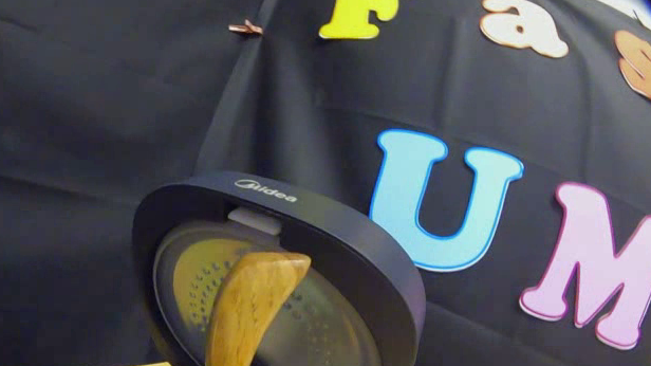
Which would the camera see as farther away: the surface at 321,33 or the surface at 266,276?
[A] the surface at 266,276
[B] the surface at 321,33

B

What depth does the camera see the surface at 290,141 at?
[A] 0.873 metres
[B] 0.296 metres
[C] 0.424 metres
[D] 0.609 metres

A

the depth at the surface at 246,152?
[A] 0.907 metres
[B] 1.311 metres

A

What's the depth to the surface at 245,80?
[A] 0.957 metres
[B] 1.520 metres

A

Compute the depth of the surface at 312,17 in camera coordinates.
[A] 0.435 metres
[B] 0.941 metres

B

